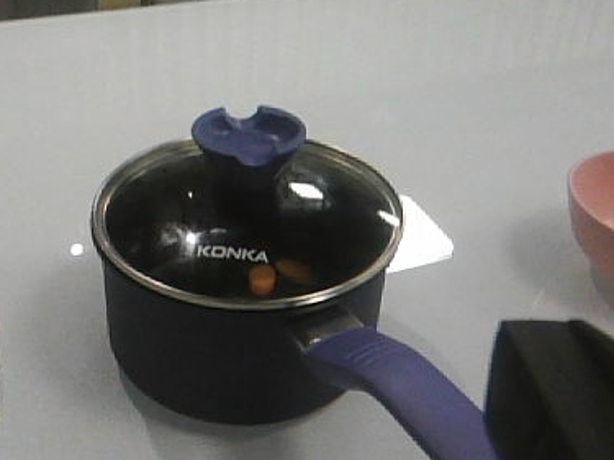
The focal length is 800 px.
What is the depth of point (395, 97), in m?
0.779
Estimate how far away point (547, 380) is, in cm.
9.0
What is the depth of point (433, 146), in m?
0.695
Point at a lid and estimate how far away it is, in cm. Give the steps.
Pixel: (241, 216)
Edges: (94, 207), (400, 207)
Span in pixels = 400 - 94 = 306 px
Actual span ~ 16.7 cm
Distance = focal length * actual span / span in pixels = 800 * 16.7 / 306 = 43.7 cm
